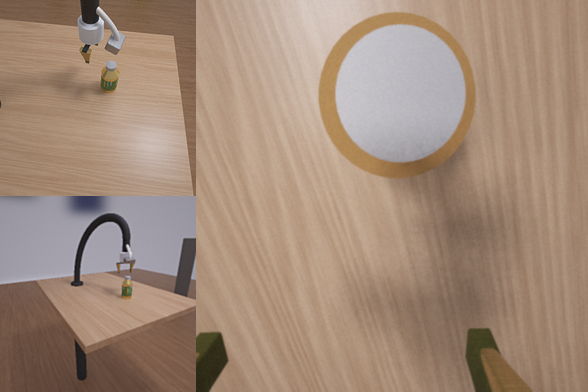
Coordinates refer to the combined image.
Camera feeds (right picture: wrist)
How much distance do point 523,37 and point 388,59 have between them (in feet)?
0.47

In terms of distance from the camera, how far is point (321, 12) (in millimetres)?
162

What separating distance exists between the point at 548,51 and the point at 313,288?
225 millimetres

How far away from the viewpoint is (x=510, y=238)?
0.20 metres

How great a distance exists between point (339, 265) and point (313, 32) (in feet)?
0.50

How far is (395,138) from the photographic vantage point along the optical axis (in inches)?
2.68

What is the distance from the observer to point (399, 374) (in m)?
0.24

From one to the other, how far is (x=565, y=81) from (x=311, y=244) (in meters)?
0.20

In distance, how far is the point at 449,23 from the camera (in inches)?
6.45

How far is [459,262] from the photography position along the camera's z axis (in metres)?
0.21

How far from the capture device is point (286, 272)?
211 mm

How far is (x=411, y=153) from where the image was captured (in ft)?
0.23

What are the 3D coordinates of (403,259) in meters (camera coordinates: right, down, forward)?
(0.009, 0.047, 0.209)

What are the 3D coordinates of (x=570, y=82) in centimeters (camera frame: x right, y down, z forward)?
(11.0, -7.0, 17.3)

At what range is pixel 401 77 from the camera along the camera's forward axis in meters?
0.06

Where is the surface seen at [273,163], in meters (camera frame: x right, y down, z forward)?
(-0.078, -0.021, 0.187)
